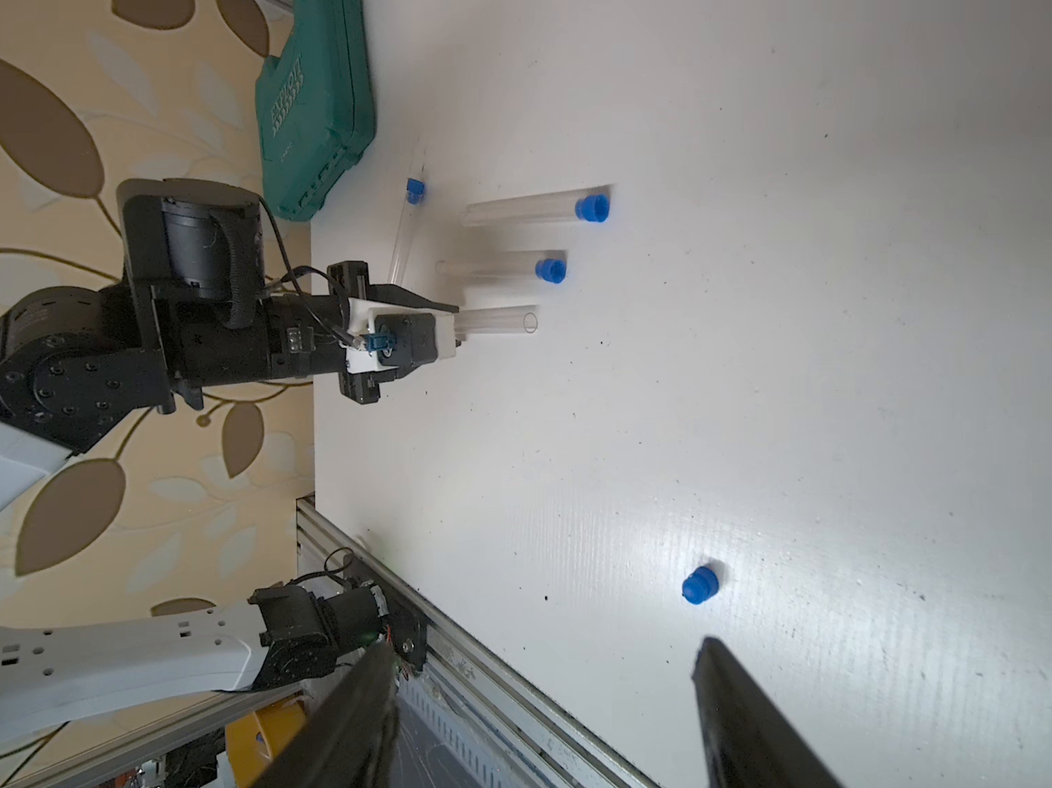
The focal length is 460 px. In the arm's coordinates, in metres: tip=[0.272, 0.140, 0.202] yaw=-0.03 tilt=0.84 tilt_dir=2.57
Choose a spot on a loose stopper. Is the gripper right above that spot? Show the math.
Loose stopper: pixel (697, 581)
Spot straight below the gripper: (804, 496)
Offset right in the image: about -0.050 m
Offset up in the image: about -0.055 m
Image right, in the arm's axes = (cos(yaw), sin(yaw)) = (cos(-0.03), sin(-0.03)) = (1.000, -0.030)
Image up, in the arm's axes = (-sin(yaw), cos(yaw)) = (0.030, 1.000)
Move = offset right * image right + offset up * image up = -0.050 * (1.000, -0.030) + (-0.055) * (0.030, 1.000) = (-0.052, -0.053) m
New position = tip + move = (0.272, 0.140) + (-0.052, -0.053) = (0.220, 0.087) m
Length of the move = sqrt((-0.052)^2 + (-0.053)^2) = 0.074 m
Lined up (within 0.02 m)? 0.074 >= 0.02, so no
